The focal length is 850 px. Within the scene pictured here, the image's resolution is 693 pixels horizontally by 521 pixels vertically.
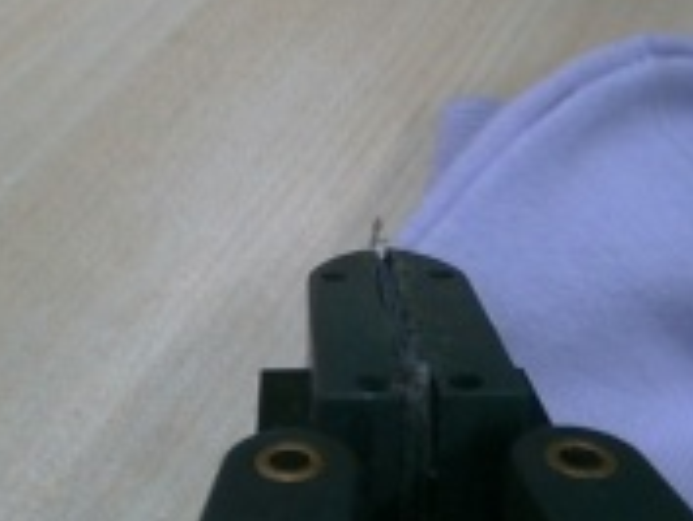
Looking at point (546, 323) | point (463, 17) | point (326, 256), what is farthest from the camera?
point (463, 17)

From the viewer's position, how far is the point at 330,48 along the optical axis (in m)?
0.148

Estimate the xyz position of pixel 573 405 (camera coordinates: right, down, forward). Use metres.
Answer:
(0.027, 0.017, 0.103)

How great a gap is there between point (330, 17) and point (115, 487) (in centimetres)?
8.8

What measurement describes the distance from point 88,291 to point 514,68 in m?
0.082

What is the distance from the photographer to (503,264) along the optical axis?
0.106m

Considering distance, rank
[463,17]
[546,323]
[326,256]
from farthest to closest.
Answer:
[463,17] > [326,256] > [546,323]

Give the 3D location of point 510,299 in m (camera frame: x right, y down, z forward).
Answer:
(0.020, 0.005, 0.104)

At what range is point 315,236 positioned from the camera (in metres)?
0.131

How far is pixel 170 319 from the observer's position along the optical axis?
0.123m

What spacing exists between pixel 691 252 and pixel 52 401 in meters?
0.085

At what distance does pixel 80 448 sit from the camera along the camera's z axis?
113mm

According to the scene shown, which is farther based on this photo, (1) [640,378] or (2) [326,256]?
(2) [326,256]

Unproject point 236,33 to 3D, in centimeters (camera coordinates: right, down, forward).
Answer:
(-1.9, -4.0, 14.7)

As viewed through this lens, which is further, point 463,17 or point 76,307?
point 463,17

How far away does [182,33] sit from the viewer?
146 millimetres

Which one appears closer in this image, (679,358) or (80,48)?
(679,358)

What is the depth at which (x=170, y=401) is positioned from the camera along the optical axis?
0.117m

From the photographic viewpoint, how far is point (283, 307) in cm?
12.5

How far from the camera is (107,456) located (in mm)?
113

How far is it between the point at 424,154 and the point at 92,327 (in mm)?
59

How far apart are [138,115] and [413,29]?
0.051 m

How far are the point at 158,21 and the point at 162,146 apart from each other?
26 mm
